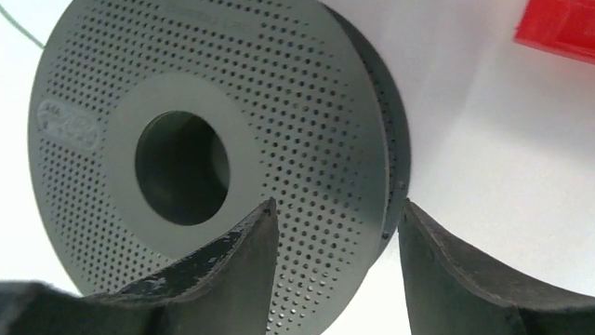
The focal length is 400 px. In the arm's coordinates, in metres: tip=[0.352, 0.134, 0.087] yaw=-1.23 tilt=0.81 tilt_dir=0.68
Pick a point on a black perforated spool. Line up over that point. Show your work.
Black perforated spool: at (206, 105)
Going straight down, the gripper lands at: (350, 199)
Error right in the image ≈ -0.067 m
Error up in the image ≈ 0.038 m
Image right, in the arm's axes = (cos(yaw), sin(yaw)) = (cos(-1.23), sin(-1.23)) = (0.334, -0.942)
Image up, in the arm's axes = (-sin(yaw), cos(yaw)) = (0.942, 0.334)
Move = error right · image right + error up · image up = -0.067 · (0.334, -0.942) + 0.038 · (0.942, 0.334) = (0.013, 0.076) m
Target = tip + move = (0.352, 0.134) + (0.013, 0.076) = (0.365, 0.210) m
Distance to move = √(0.013² + 0.076²) = 0.077 m
Already lined up (within 0.02 m)? 0.077 ≥ 0.02, so no
